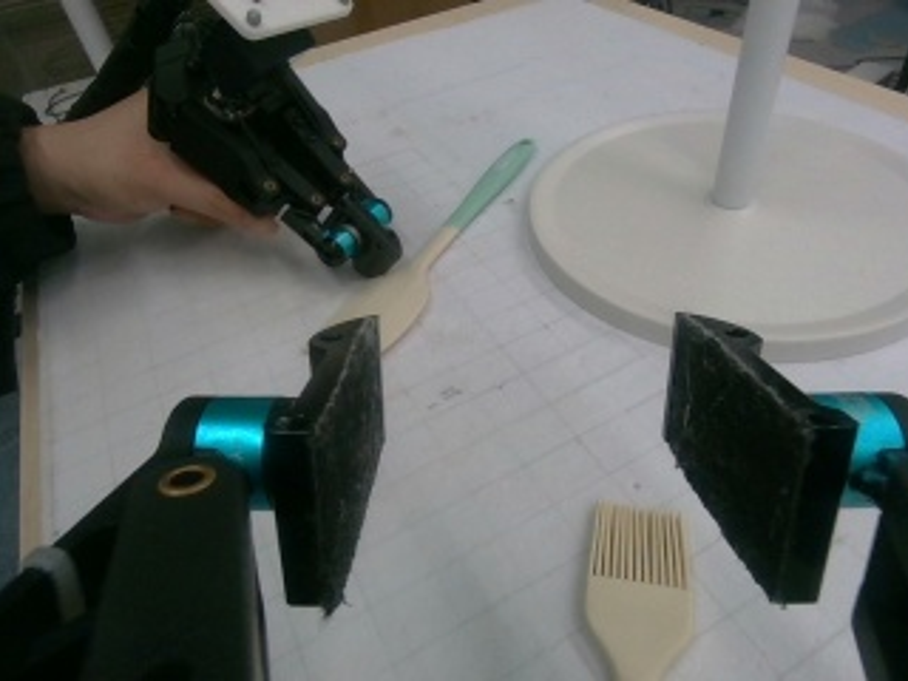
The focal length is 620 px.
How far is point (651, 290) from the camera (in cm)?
27.5
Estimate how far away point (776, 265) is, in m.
0.278
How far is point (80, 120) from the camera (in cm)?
31.2
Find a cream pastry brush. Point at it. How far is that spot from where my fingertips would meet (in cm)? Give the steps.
Where the fingertips would meet: at (512, 374), depth ~ 11.2 cm
Cream pastry brush: at (639, 585), depth ~ 18.6 cm
Forward = object depth - fingertip depth = 18.6 - 11.2 = 7.4 cm
Right of the fingertips ~ 4.5 cm
Down from the fingertips ~ 6.8 cm
Total distance = sqrt(forward**2 + right**2 + down**2) = sqrt(7.4**2 + 4.5**2 + 6.8**2) = 11.0 cm
